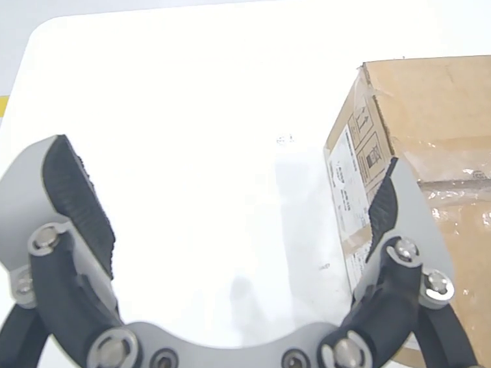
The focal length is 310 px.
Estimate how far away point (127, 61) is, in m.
0.49
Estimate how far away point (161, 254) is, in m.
0.36
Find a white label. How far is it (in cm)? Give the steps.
Location: (344, 172)
Opposite edges: (338, 138), (356, 232)
Size in pixels = √((356 − 338)² + (232 − 138)²) = 96 px
Physical size ≈ 10.0 cm
Depth = focal length × physical size ÷ size in pixels = 310 × 10.0 ÷ 96 = 32.3 cm
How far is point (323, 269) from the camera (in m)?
0.35
